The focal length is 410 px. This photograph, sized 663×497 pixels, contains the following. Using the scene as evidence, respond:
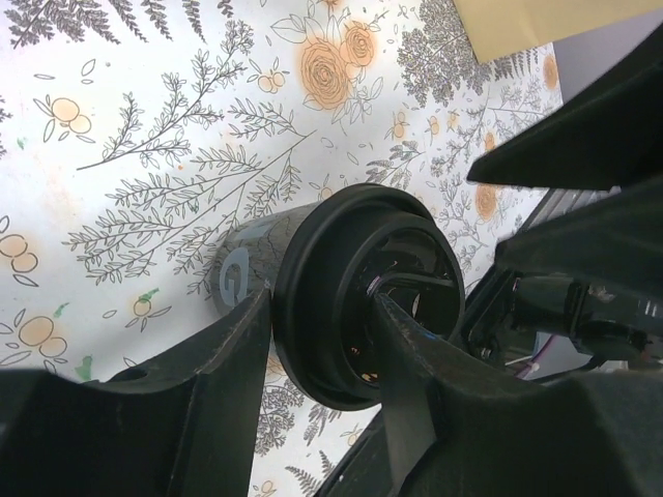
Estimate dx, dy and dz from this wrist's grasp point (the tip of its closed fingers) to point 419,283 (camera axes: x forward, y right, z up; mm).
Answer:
(10, 39, 6)

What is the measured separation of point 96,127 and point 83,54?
0.103ft

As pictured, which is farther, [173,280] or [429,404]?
[173,280]

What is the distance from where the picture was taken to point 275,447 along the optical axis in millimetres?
253

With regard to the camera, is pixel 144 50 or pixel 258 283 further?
pixel 144 50

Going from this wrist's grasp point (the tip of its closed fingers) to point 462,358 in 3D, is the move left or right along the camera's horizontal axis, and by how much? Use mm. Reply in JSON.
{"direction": "right", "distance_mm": 31}

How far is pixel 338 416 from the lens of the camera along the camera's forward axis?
0.942 feet

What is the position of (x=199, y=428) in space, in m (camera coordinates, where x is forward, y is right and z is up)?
(0.063, -0.019, -0.028)

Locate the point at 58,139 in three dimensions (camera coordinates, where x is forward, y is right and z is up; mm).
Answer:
(172, -113, 48)

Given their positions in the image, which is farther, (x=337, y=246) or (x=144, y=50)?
(x=144, y=50)

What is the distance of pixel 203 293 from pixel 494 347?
32.4 centimetres

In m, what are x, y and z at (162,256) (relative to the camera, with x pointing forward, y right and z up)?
(0.203, -0.081, -0.002)

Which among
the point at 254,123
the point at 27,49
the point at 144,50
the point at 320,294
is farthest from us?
the point at 254,123

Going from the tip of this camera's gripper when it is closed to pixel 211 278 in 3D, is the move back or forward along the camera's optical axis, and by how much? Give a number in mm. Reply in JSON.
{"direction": "forward", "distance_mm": 70}

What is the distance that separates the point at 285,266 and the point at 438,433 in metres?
0.086

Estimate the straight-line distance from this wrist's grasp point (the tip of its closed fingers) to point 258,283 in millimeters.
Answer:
32

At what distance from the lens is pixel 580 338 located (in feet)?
1.207

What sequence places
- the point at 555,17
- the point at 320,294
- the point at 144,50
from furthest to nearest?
the point at 555,17 → the point at 144,50 → the point at 320,294

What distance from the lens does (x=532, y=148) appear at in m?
0.172

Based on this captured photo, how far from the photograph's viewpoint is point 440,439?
0.198ft

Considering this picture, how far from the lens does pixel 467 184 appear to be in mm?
379

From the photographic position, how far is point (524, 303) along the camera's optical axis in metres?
0.417

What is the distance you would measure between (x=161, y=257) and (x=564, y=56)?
0.570 m

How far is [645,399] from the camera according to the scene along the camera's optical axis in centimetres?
3.2

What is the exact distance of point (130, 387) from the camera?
63 mm

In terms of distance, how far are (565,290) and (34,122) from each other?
16.89 inches

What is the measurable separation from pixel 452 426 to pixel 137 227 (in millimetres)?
178
